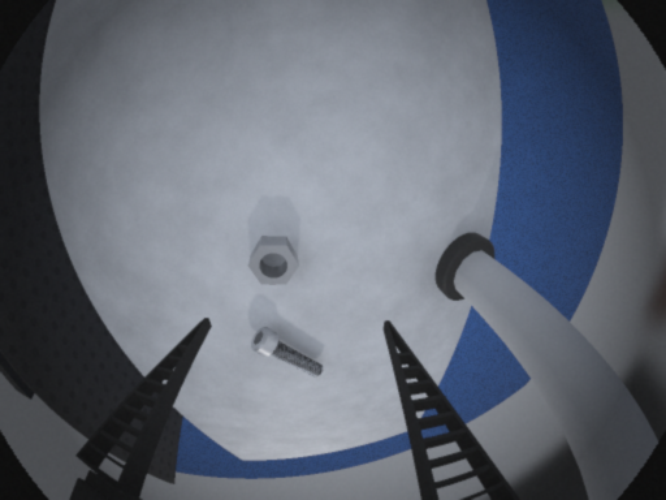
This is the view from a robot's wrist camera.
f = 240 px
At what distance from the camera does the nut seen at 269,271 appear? About 20.9 cm
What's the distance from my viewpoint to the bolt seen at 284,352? About 24.2 cm
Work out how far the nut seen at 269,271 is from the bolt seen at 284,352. About 10.0 cm
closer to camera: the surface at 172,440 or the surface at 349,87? The surface at 349,87
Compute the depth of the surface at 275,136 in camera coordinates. About 16.9 cm
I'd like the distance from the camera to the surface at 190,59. About 12.1 cm
